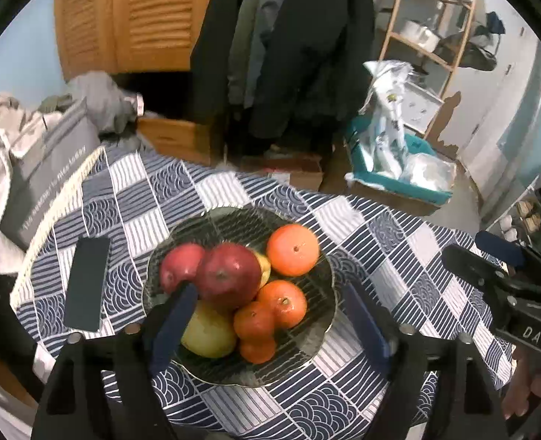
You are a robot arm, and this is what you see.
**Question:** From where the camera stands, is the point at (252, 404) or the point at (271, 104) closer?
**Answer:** point at (252, 404)

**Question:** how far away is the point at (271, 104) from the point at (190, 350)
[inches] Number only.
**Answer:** 20.3

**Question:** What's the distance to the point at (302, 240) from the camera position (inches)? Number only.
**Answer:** 10.5

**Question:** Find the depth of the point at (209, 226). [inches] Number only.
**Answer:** 13.6

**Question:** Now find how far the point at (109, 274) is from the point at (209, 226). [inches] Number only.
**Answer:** 7.1

